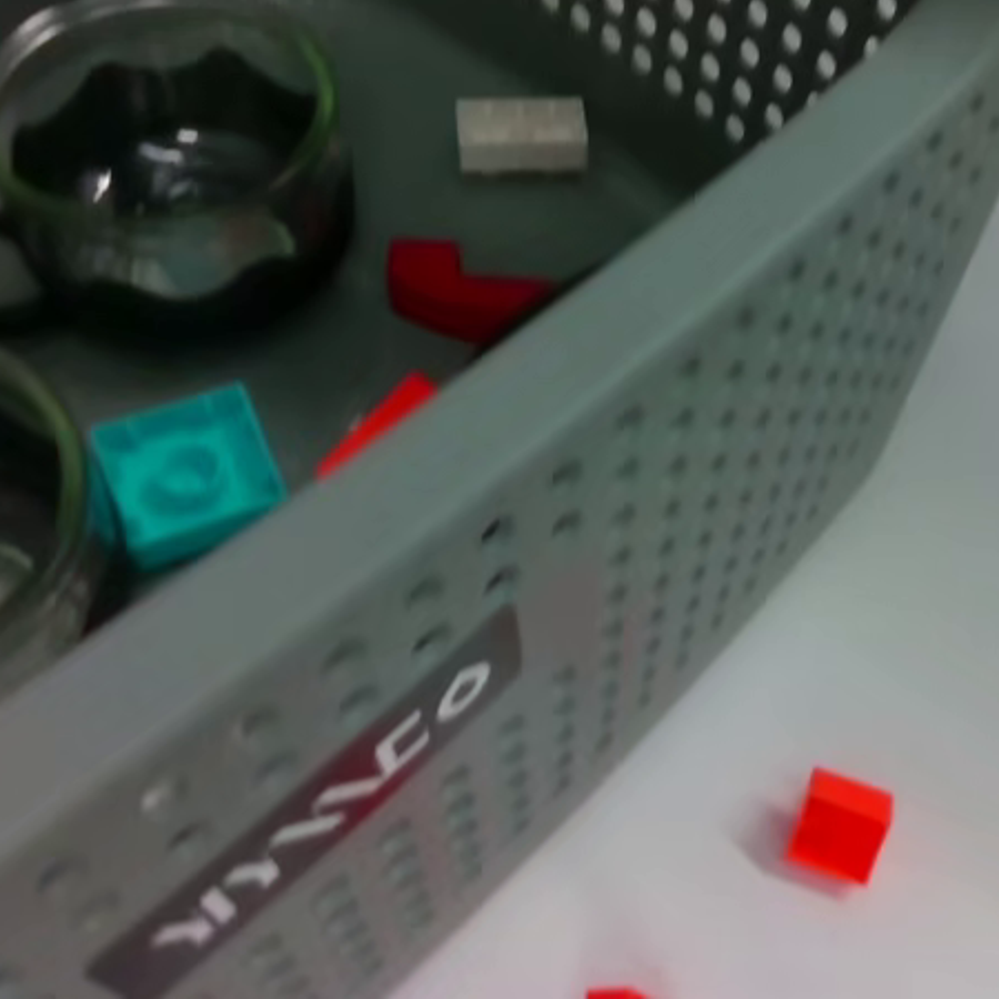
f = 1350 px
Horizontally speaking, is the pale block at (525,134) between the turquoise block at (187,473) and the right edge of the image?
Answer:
yes
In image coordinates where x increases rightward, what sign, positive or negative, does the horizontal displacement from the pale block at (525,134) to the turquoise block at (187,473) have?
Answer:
negative
